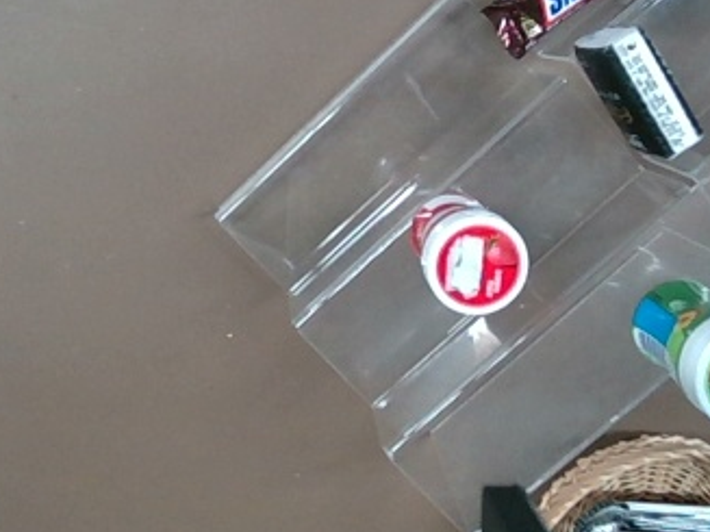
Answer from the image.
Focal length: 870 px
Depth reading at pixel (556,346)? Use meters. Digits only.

0.532

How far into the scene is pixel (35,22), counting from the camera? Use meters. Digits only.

0.575

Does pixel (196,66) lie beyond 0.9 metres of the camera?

Nope

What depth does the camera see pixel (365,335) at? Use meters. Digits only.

0.612

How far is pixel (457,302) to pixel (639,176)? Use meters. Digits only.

0.265

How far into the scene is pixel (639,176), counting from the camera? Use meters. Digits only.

0.624

